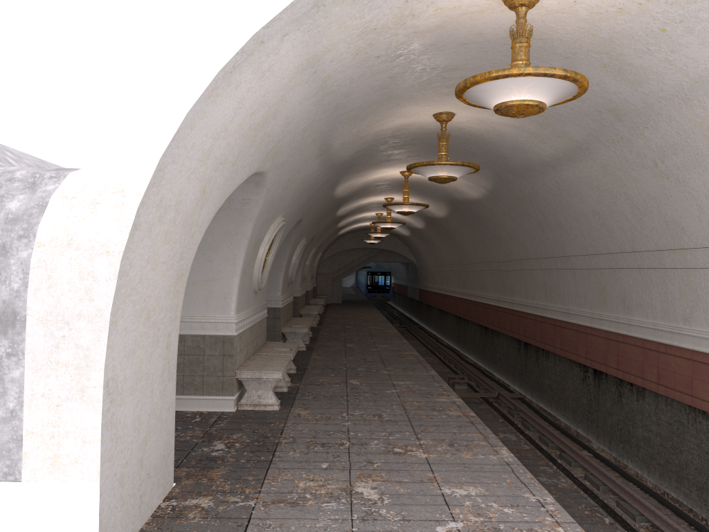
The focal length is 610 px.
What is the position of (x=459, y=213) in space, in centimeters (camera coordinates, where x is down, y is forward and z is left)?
(-141, 1651, -282)

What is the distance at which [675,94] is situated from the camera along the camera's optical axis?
563 centimetres

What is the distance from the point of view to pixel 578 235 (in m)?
10.2

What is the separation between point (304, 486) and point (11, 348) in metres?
2.73

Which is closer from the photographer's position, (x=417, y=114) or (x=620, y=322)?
(x=417, y=114)

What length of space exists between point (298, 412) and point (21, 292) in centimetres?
379

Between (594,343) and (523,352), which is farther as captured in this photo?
(523,352)

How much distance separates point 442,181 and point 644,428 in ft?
14.9

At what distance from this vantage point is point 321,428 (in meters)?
7.11

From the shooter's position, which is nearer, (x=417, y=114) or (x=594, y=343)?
(x=417, y=114)

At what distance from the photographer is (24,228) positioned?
5336mm

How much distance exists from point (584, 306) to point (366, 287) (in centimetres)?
3840

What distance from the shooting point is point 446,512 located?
4.68 meters

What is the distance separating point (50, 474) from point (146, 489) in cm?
132

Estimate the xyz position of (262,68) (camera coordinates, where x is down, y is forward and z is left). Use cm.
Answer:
(-132, 412, 62)

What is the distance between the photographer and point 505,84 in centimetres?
448

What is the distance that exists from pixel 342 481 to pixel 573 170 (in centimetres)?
567

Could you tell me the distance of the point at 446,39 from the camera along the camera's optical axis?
5619mm

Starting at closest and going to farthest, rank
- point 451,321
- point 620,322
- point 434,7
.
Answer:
point 434,7 → point 620,322 → point 451,321

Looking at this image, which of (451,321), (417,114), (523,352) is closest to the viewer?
(417,114)

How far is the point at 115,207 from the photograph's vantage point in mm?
5508

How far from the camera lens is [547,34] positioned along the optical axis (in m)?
5.52

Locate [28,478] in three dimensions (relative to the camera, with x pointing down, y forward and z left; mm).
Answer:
(1782, 5155, 2735)
